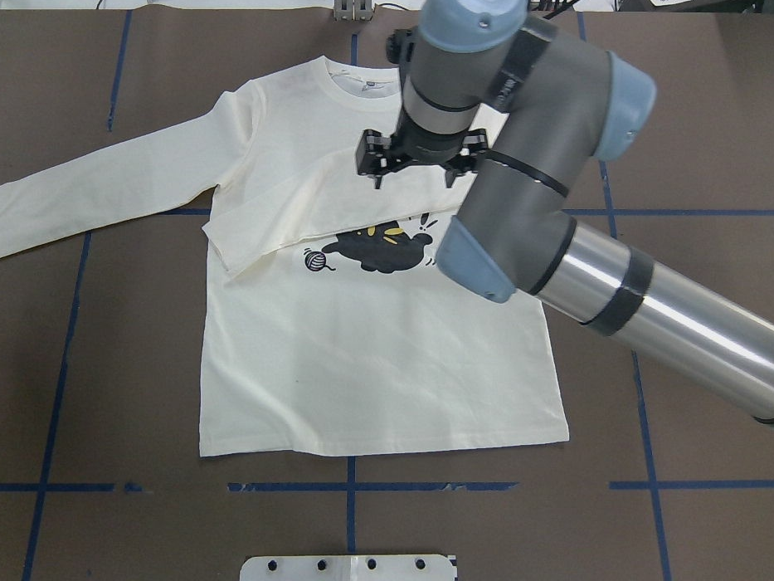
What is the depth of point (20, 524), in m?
0.73
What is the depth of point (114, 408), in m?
0.79
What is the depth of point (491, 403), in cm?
79.5
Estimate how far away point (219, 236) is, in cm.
87.8
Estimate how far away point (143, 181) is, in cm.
91.0
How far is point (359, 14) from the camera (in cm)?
101.6
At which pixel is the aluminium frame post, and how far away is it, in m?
(352, 2), 0.991 m
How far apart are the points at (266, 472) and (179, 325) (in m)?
0.24
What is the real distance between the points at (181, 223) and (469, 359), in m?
0.48
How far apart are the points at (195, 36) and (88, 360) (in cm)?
58.7
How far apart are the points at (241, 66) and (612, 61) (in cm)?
70.1
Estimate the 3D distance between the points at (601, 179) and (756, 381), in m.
0.54
